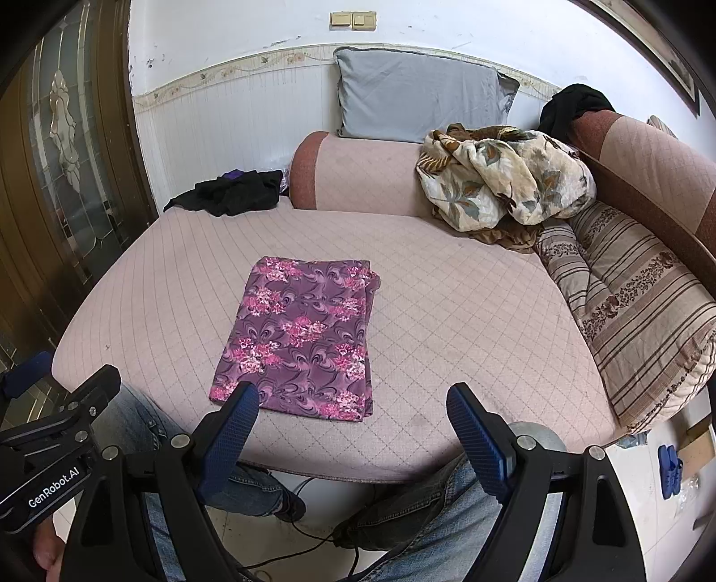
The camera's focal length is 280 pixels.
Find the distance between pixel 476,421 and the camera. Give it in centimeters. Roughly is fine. Approx. 8cm.
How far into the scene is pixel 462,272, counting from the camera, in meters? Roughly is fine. Approx. 0.58m.
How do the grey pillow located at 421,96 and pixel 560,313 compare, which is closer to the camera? Pixel 560,313.
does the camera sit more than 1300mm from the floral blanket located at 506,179 Nope.
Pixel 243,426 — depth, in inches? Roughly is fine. Approx. 4in.
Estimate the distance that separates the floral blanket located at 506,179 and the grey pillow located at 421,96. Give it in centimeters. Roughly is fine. Approx. 43cm.
